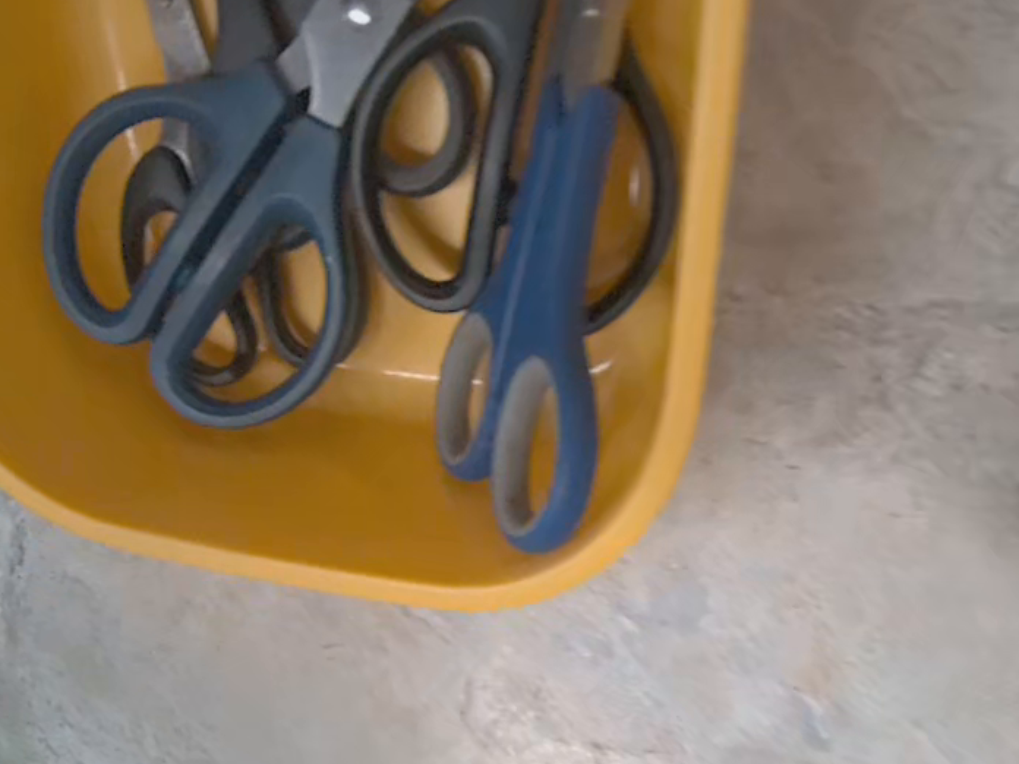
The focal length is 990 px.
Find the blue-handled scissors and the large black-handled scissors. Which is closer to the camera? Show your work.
Blue-handled scissors: at (516, 362), depth ≈ 17.7 cm
Large black-handled scissors: at (261, 119), depth ≈ 19.9 cm
Compare the depths: 17.7 < 19.9
Closer to the camera: blue-handled scissors
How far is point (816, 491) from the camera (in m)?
0.221
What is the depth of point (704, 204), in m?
0.143
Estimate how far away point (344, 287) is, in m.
0.211
